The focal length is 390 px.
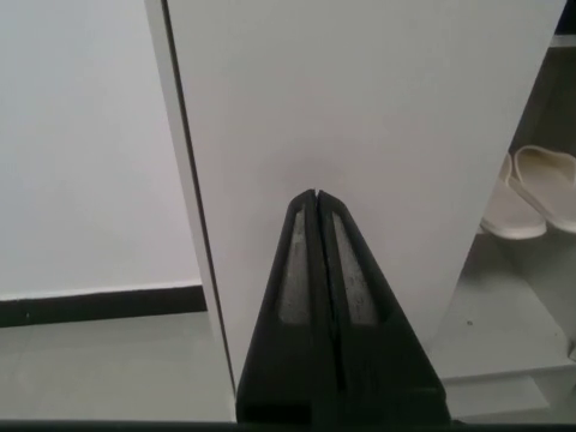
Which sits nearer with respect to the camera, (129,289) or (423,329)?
(423,329)

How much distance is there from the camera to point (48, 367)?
65.4cm

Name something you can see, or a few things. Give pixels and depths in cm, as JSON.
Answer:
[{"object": "black baseboard", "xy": [45, 309], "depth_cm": 68.5}]

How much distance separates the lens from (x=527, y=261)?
0.618m

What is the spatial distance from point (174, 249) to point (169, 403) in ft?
0.796

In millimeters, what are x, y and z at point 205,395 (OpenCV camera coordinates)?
(-130, 284, 622)

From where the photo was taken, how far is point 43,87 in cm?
47.6

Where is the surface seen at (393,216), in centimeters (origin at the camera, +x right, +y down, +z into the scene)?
(8.3, 0.0, 31.6)

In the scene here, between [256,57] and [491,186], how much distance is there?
207 millimetres

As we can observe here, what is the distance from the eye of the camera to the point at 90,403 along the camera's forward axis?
61.5cm

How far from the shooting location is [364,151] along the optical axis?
27.4 centimetres

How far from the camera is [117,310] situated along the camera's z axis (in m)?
0.703

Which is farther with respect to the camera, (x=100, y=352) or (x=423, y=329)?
(x=100, y=352)

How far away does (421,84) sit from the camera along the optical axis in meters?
0.250

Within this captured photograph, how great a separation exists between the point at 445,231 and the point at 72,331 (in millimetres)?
665

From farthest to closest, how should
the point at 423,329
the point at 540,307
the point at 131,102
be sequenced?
the point at 540,307, the point at 131,102, the point at 423,329

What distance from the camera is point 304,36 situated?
22.3 cm

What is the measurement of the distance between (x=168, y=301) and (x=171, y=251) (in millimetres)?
111
